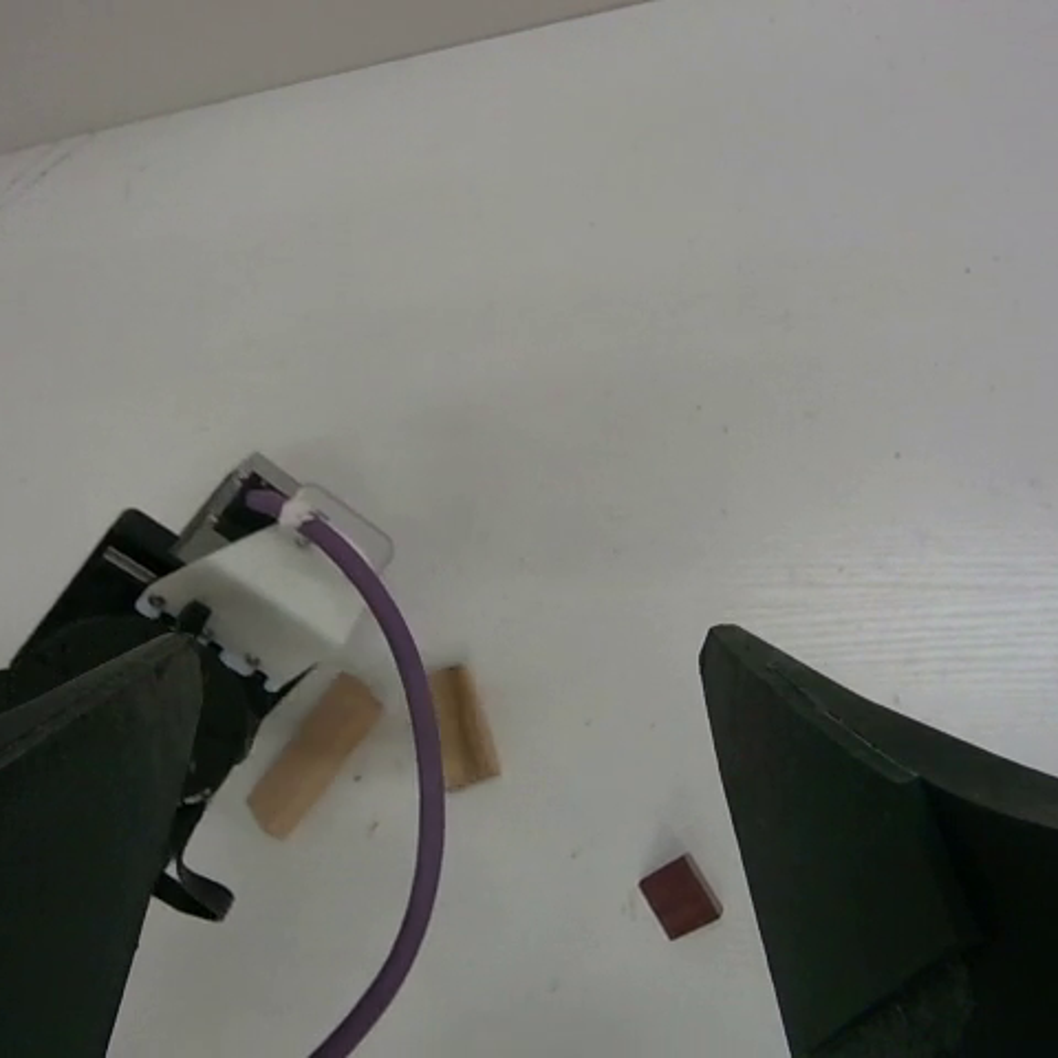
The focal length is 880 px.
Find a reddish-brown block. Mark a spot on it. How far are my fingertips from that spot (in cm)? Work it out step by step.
Where the fingertips would meet: pixel (449, 648), depth ≈ 14.9 cm
Reddish-brown block: pixel (679, 893), depth ≈ 39.7 cm
Ahead = object depth - fingertip depth = 39.7 - 14.9 = 24.8 cm
Right of the fingertips ≈ 9.7 cm
Down from the fingertips ≈ 14.5 cm
Total distance = sqrt(ahead^2 + right^2 + down^2) = sqrt(24.8^2 + 9.7^2 + 14.5^2) = 30.3 cm
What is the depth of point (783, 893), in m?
0.110
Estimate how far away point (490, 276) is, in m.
0.534
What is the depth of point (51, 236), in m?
0.675
